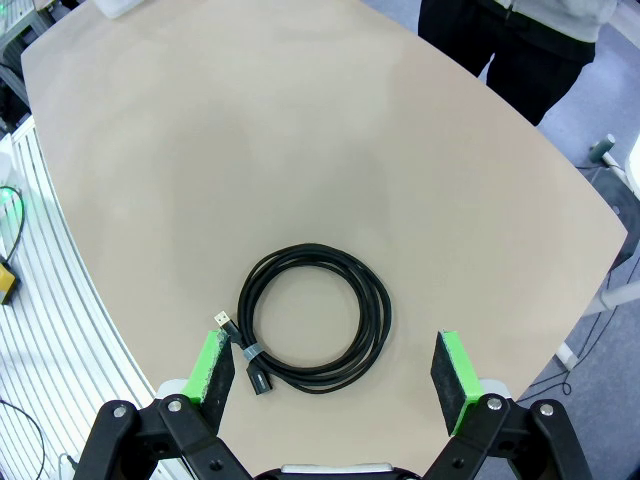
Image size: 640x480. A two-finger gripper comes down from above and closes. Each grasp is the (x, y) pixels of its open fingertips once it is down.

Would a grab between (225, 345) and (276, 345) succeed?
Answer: Yes

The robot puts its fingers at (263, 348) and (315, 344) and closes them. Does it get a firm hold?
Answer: No

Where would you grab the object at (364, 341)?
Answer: [[237, 375], [276, 344]]

